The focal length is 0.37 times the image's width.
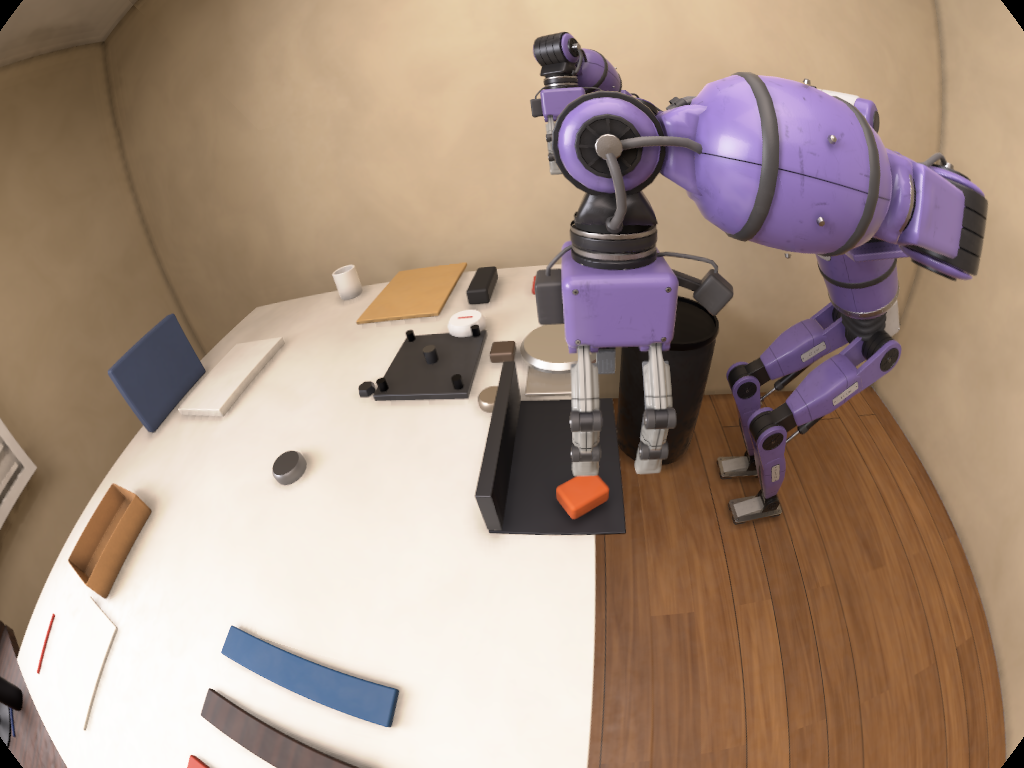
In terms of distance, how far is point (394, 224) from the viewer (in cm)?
127.8

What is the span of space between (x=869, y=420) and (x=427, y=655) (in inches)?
83.63

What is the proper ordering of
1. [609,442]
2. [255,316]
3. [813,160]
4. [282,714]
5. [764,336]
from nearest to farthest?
1. [813,160]
2. [282,714]
3. [609,442]
4. [255,316]
5. [764,336]

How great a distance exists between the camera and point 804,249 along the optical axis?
0.595 ft

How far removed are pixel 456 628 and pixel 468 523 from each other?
0.149 m

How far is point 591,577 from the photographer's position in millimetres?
400

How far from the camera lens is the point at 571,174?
0.664ft

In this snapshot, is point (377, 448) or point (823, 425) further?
point (823, 425)

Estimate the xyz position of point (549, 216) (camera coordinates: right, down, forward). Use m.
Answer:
(0.130, -0.582, 1.210)

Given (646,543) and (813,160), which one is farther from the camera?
(646,543)

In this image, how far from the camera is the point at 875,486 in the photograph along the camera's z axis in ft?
3.343

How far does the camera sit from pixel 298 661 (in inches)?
12.61

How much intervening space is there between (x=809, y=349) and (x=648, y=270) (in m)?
0.984

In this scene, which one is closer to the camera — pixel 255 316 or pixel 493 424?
pixel 493 424

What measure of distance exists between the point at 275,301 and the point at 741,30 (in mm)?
2222

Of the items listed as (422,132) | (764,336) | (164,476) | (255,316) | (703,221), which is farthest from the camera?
(764,336)

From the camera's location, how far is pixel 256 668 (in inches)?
11.96

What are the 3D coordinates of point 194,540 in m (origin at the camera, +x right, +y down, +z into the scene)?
(-0.588, 0.290, 0.474)

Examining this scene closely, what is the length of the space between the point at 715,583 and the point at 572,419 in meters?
1.117

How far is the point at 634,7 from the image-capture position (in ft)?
2.264

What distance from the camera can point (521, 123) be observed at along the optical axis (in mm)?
1008

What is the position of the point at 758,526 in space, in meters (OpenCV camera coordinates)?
(0.882, 0.510, 1.073)

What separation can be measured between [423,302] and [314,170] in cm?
78.9
